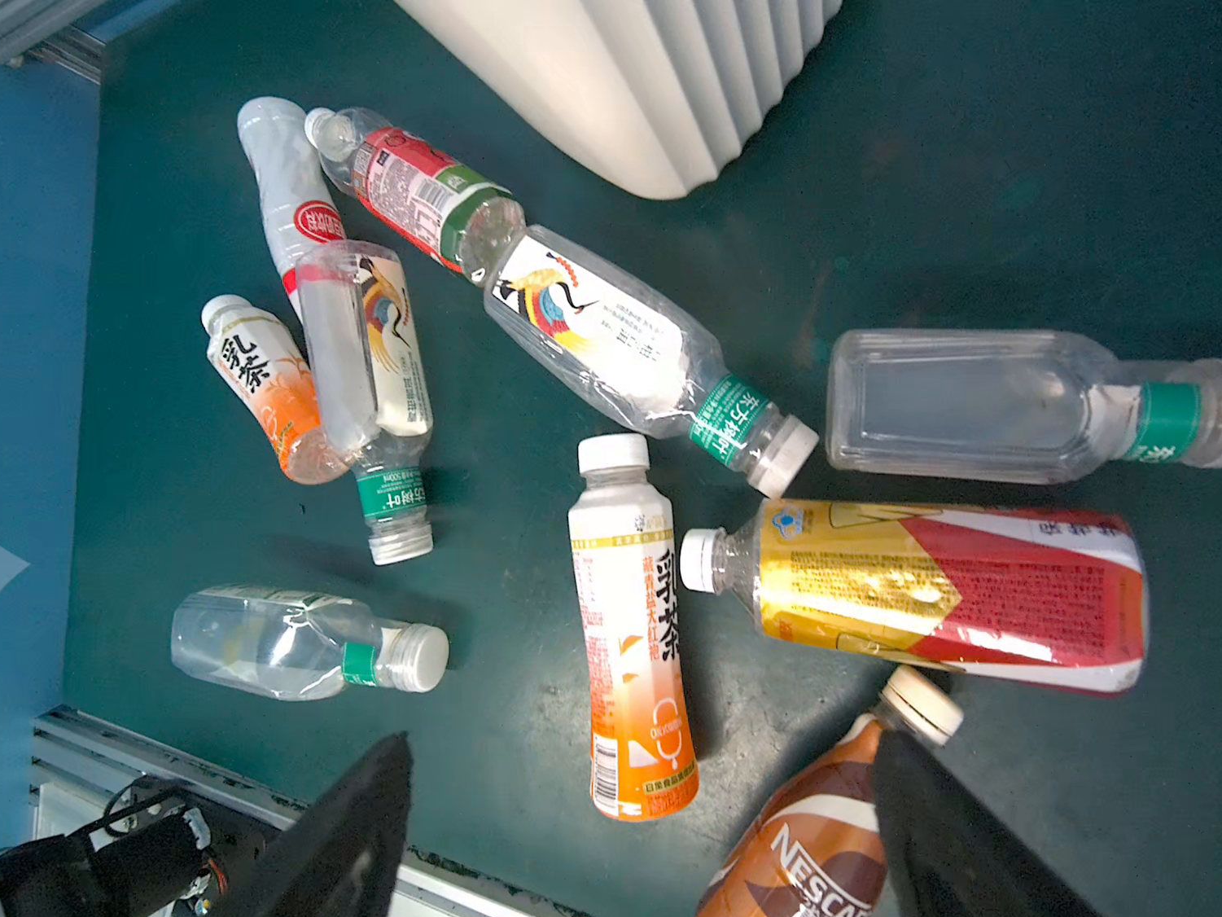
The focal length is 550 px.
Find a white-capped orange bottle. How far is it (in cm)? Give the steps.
Pixel: (619, 520)
Edges: (584, 631), (677, 623)
Apparent size = √((677 - 584)² + (631 - 623)²) = 93 px
Physical size ≈ 5.0 cm
Depth = focal length × physical size / apparent size = 550 × 5.0 / 93 = 29.6 cm
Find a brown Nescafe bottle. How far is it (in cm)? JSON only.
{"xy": [793, 893], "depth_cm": 24.4}
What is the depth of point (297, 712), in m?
0.46
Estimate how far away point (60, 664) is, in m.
0.62
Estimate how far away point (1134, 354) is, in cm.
25.0
